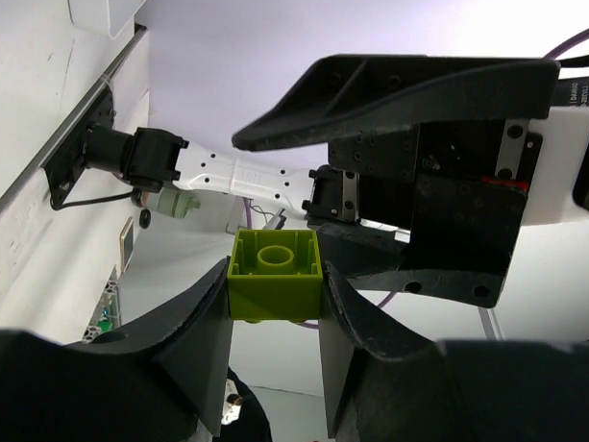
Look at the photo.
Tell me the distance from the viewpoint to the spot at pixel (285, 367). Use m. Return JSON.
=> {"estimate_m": 2.233}
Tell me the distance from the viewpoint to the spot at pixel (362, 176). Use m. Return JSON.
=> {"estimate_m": 0.223}
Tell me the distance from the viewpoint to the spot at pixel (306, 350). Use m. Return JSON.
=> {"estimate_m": 2.036}
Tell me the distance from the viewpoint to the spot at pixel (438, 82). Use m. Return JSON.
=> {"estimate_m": 0.143}
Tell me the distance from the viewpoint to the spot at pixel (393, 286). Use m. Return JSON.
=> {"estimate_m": 0.186}
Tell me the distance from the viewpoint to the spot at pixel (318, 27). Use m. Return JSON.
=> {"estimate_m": 0.671}
